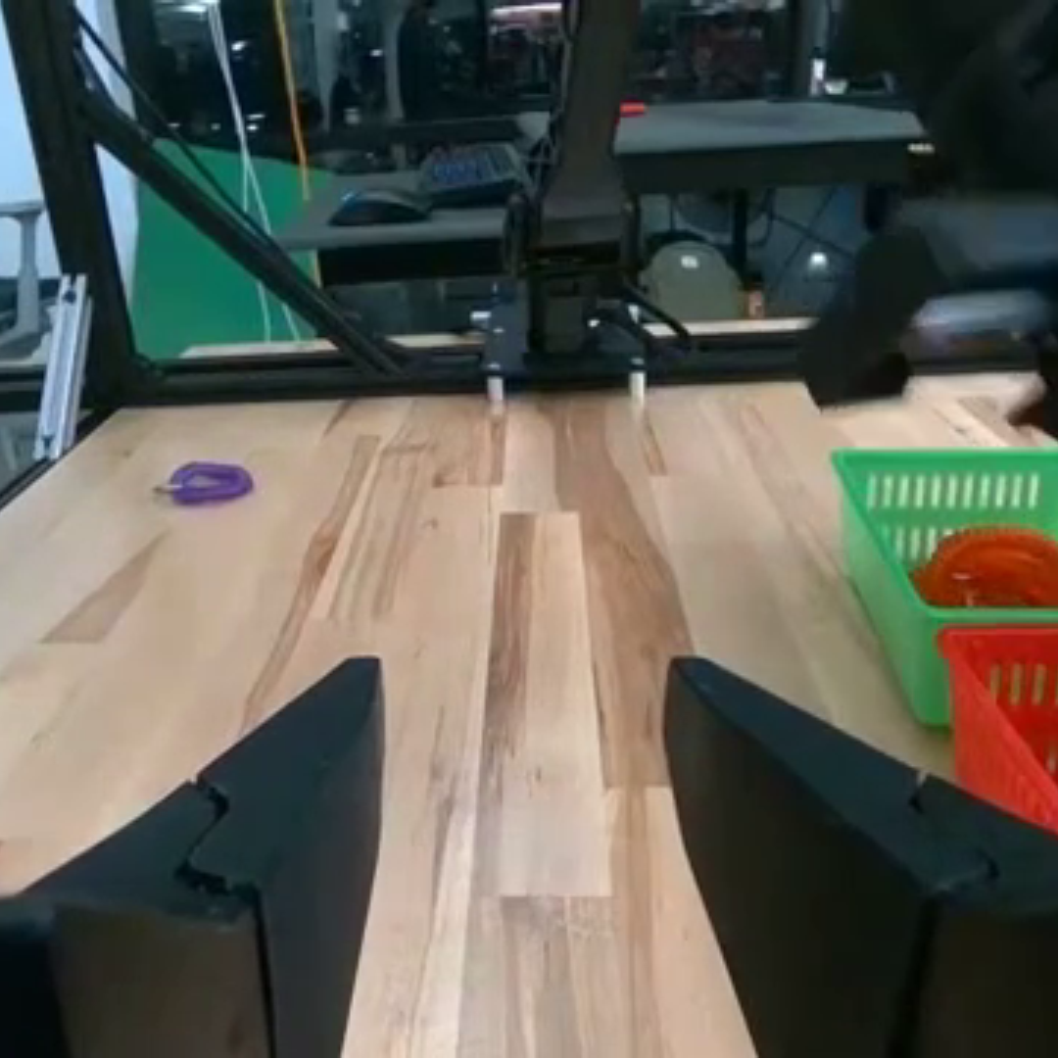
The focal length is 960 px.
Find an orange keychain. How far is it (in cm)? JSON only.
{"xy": [1003, 568], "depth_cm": 39.0}
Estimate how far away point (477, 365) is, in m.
0.753
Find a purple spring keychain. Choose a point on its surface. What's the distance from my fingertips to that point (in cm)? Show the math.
Where the fingertips would meet: pixel (529, 695), depth: about 10.9 cm
Purple spring keychain: pixel (207, 483), depth: about 61.1 cm
Forward = object depth - fingertip depth = 61.1 - 10.9 = 50.2 cm
Right of the fingertips: about -15.8 cm
Down from the fingertips: about -5.0 cm
Straight-line distance = sqrt(forward^2 + right^2 + down^2) = sqrt(50.2^2 + (-15.8)^2 + (-5.0)^2) = 52.9 cm
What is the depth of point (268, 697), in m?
0.401
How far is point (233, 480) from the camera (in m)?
0.613
